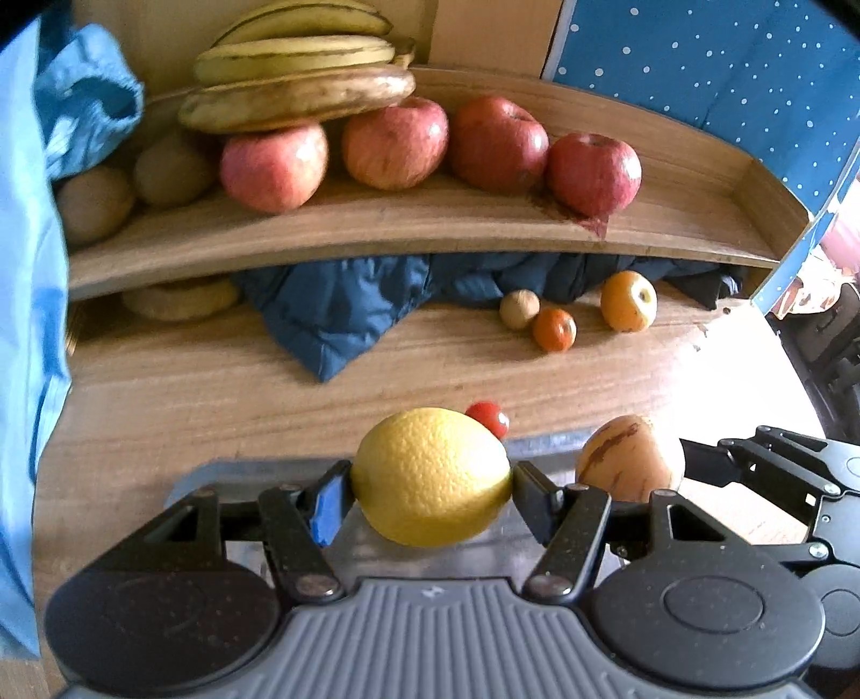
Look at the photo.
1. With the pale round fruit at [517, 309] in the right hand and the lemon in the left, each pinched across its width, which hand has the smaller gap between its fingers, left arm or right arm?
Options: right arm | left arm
right arm
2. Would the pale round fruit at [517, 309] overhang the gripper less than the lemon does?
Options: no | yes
yes
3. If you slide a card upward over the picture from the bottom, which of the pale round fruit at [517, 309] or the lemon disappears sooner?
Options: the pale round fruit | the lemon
the lemon
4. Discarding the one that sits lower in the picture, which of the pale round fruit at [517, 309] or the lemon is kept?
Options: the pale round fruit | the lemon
the pale round fruit
